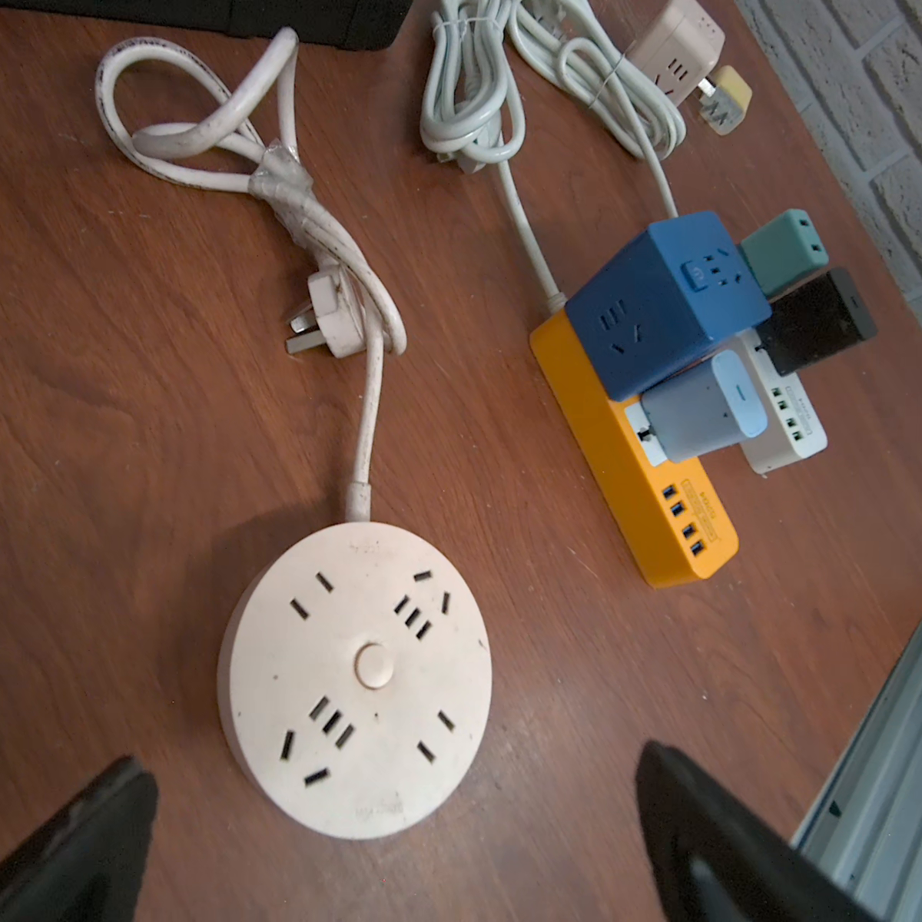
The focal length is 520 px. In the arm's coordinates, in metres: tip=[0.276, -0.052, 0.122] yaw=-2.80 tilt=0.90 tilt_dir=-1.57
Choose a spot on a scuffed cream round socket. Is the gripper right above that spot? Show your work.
Scuffed cream round socket: at (353, 678)
Where the gripper would land: (303, 727)
Offset right in the image ≈ 0.017 m
Offset up in the image ≈ 0.014 m
Image right, in the arm's axes = (cos(yaw), sin(yaw)) = (cos(-2.80), sin(-2.80)) = (-0.942, -0.335)
Image up, in the arm's axes = (-sin(yaw), cos(yaw)) = (0.335, -0.942)
Move = offset right * image right + offset up * image up = 0.017 * (-0.942, -0.335) + 0.014 * (0.335, -0.942) = (-0.011, -0.019) m
Target = tip + move = (0.276, -0.052) + (-0.011, -0.019) = (0.265, -0.071) m
Distance to move = sqrt((-0.011)^2 + (-0.019)^2) = 0.022 m
Lined up (within 0.02 m)? 0.022 >= 0.02, so no
